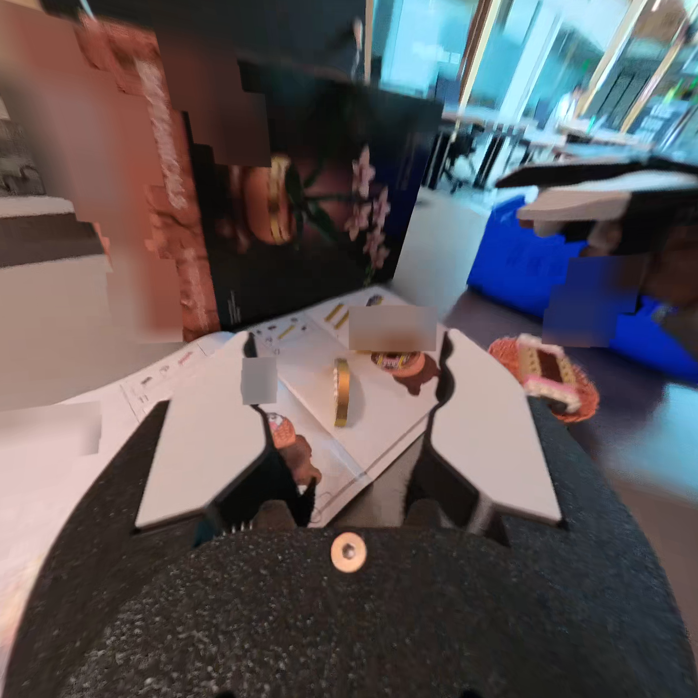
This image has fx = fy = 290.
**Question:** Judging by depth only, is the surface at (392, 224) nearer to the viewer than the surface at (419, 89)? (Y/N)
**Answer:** Y

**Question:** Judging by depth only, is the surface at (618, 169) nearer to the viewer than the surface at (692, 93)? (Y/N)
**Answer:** Y

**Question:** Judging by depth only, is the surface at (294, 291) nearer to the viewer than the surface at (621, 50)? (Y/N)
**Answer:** Y

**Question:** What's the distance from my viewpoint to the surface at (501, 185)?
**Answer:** The surface at (501, 185) appears at a camera distance of 0.237 meters.

